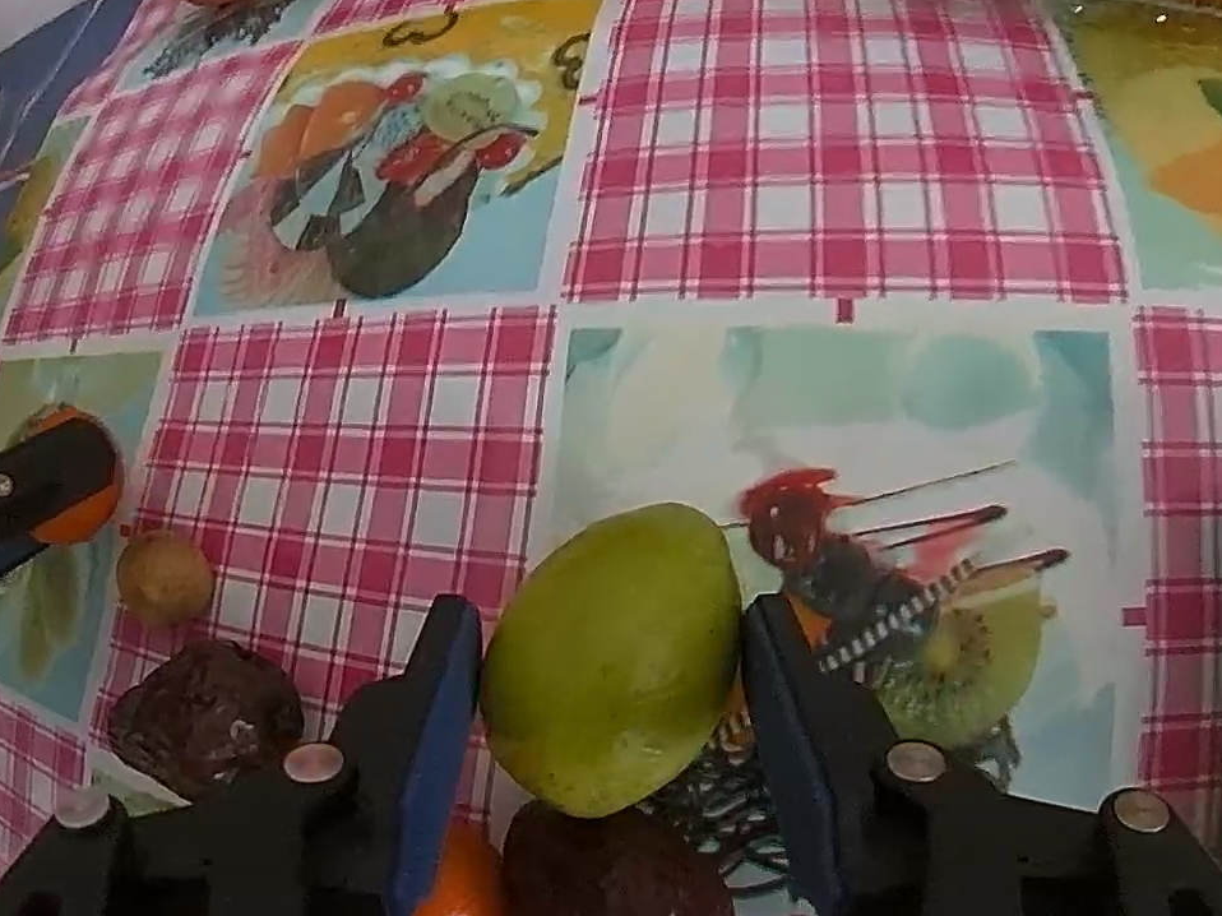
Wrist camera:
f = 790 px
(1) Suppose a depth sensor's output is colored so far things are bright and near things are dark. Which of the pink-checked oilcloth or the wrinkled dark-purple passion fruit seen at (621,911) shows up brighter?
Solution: the pink-checked oilcloth
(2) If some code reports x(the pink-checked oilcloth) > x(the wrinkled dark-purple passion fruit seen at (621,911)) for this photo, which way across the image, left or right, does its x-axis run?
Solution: right
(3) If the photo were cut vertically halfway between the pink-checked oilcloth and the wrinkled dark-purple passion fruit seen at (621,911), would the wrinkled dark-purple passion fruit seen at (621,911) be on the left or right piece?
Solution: left
